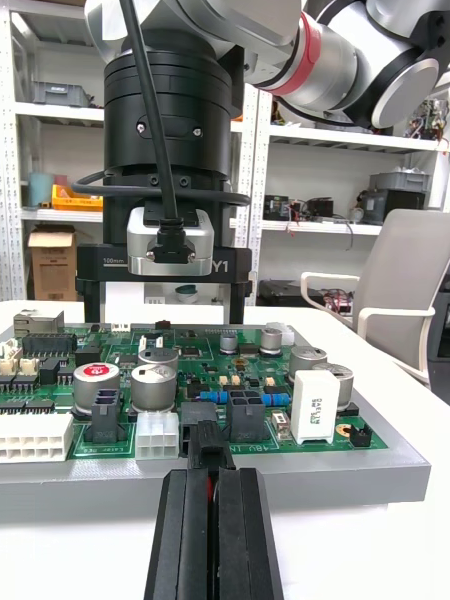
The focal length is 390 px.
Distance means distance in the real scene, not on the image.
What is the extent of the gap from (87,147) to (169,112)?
2.667 metres

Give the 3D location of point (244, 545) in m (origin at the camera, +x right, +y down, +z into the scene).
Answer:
(0.004, 0.051, 0.080)

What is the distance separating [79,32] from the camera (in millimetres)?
2247

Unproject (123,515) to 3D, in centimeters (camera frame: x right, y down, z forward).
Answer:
(-3.3, 6.9, 12.4)

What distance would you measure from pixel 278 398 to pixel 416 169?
2891 mm

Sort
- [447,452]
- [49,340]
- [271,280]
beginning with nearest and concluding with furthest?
[49,340]
[447,452]
[271,280]

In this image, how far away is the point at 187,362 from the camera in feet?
0.702

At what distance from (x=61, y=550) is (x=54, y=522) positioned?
1.1 cm

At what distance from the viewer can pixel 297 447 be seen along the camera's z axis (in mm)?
141

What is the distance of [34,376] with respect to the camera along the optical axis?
17.8cm

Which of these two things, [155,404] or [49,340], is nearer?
[155,404]

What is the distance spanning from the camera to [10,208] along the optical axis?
2.203 m

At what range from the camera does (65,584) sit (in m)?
0.127

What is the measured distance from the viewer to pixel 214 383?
18.9 centimetres

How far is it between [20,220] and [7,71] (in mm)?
771

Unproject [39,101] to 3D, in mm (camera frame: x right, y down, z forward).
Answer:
(-1018, -1091, 2137)

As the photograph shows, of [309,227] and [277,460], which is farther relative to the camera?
[309,227]

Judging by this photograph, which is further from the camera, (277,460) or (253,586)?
(277,460)

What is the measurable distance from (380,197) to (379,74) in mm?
2543

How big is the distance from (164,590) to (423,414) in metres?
0.441

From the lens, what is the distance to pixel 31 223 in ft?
7.907

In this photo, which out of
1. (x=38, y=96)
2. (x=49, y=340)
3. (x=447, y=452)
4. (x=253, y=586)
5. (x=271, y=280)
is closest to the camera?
(x=253, y=586)

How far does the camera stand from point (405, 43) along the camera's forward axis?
36.9 centimetres
